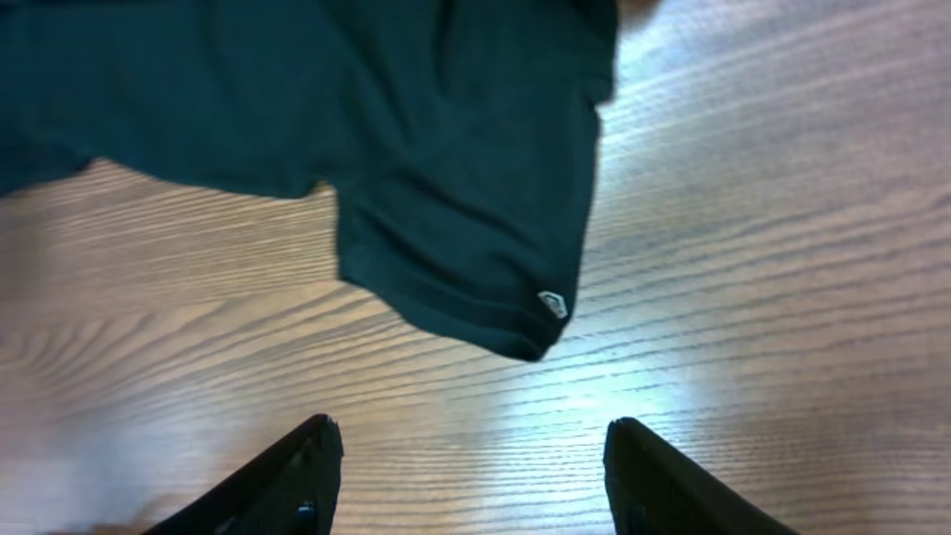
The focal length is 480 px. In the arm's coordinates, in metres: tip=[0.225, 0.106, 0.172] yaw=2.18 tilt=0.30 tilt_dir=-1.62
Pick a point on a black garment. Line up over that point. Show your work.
Black garment: pixel (418, 101)
Going straight down, the gripper lands at: (552, 251)
Gap right in the picture ≈ -0.074 m
Gap up in the picture ≈ 0.080 m
Picture right, in the arm's axes = (cos(yaw), sin(yaw)) = (cos(2.18), sin(2.18)) = (-0.572, 0.820)
Picture up, in the arm's axes = (-sin(yaw), cos(yaw)) = (-0.820, -0.572)
Move = gap right × picture right + gap up × picture up = -0.074 × (-0.572, 0.820) + 0.080 × (-0.820, -0.572) = (-0.023, -0.106) m
Goal = tip + move = (0.225, 0.106) + (-0.023, -0.106) = (0.202, 0.000) m
Length of the move = √((-0.023)² + (-0.106)²) = 0.108 m
Already lined up (within 0.02 m)? 0.108 ≥ 0.02, so no
